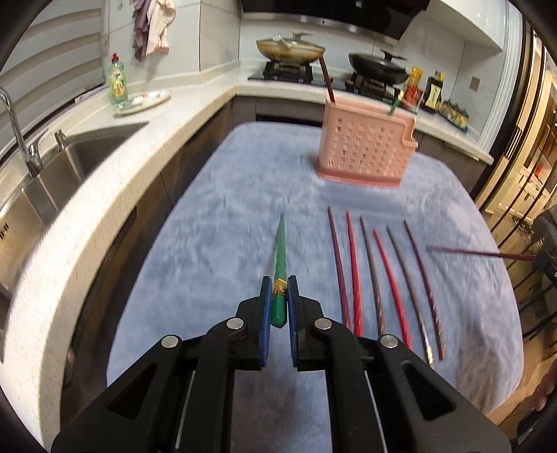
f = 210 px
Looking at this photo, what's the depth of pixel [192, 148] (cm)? 47
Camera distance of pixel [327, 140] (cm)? 34
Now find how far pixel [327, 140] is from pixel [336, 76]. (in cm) 101
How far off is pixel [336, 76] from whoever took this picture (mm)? 996
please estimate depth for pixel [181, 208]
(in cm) 32
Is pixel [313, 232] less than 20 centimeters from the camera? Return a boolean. false
